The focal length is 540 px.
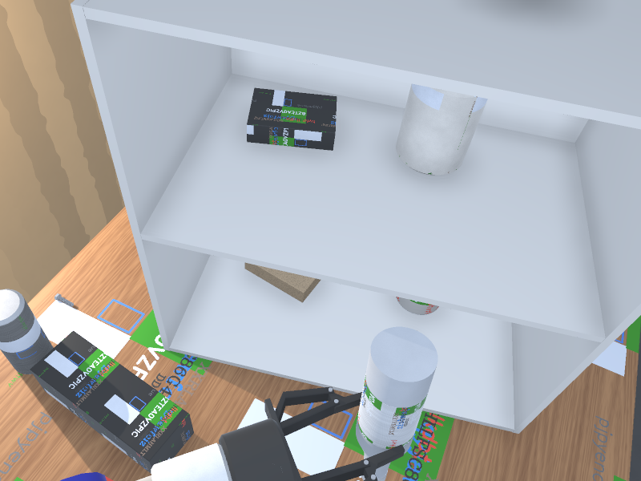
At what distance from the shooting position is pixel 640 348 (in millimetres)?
1836

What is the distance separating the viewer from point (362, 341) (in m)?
0.803

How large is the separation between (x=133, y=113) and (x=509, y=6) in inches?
13.44

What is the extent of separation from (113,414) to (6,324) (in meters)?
0.165

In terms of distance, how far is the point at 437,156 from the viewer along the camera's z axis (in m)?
0.647

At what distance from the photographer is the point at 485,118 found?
29.44 inches

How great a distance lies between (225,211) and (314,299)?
28.3 centimetres

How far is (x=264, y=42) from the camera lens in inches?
14.82

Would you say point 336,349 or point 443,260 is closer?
point 443,260

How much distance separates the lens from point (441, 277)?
0.575 meters

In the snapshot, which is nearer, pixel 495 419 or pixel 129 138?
pixel 129 138

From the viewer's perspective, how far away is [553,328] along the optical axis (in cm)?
55.1

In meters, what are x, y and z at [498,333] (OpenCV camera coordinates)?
(0.276, 0.143, 0.834)

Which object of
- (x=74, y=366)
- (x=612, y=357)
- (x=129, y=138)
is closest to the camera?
(x=129, y=138)

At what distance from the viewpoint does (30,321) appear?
673 mm

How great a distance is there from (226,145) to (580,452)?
0.626m

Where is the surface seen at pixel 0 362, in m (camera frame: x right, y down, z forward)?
(-0.439, 0.168, 0.740)
